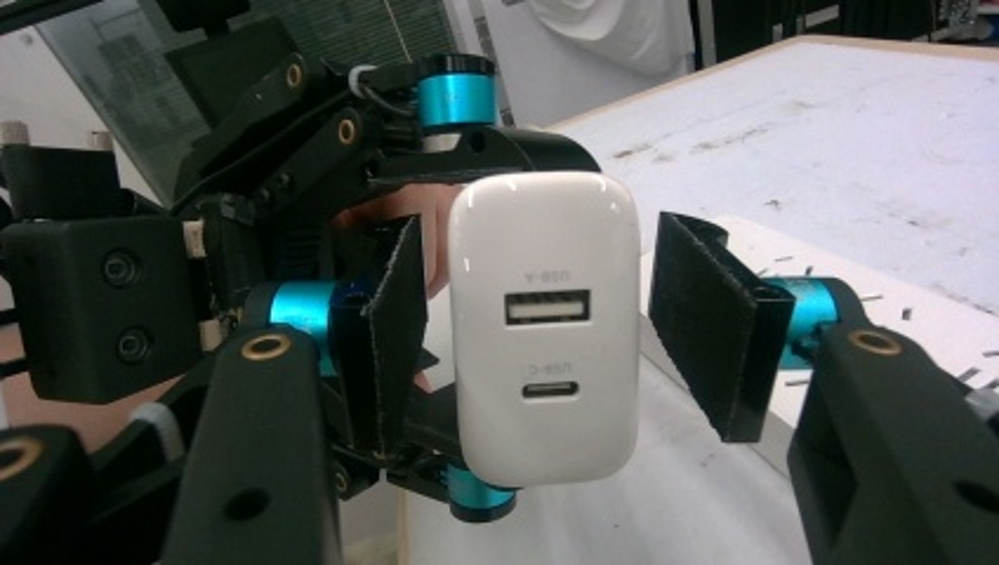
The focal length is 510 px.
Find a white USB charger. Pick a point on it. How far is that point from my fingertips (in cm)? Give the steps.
Where the fingertips would meet: at (540, 311), depth ~ 11.2 cm
White USB charger: at (543, 380), depth ~ 7.3 cm
Forward = object depth - fingertip depth = 7.3 - 11.2 = -3.9 cm
Right of the fingertips ~ -0.3 cm
Down from the fingertips ~ 0.8 cm
Straight-line distance = sqrt(forward**2 + right**2 + down**2) = sqrt((-3.9)**2 + (-0.3)**2 + 0.8**2) = 4.0 cm
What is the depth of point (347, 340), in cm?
6.9
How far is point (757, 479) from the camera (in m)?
0.185
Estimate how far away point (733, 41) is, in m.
1.709
